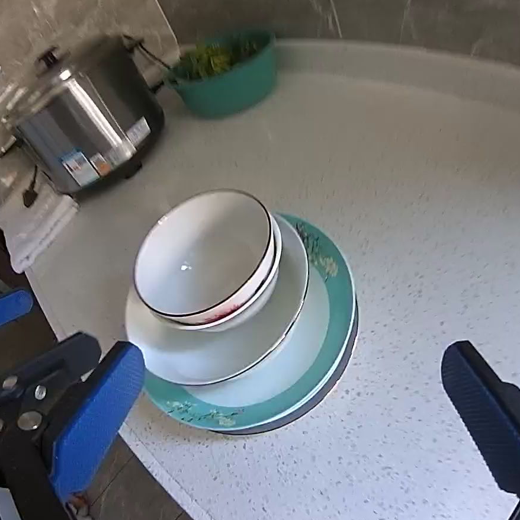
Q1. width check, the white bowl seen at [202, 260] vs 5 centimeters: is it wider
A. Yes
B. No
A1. A. Yes

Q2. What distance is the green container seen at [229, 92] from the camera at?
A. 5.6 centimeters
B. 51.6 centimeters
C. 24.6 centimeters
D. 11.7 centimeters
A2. B. 51.6 centimeters

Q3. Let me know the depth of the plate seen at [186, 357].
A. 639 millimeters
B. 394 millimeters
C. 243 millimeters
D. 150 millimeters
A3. C. 243 millimeters

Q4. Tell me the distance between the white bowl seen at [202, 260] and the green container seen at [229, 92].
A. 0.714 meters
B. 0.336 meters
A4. B. 0.336 meters

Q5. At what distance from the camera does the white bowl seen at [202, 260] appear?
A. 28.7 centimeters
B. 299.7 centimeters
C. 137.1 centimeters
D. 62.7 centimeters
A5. A. 28.7 centimeters

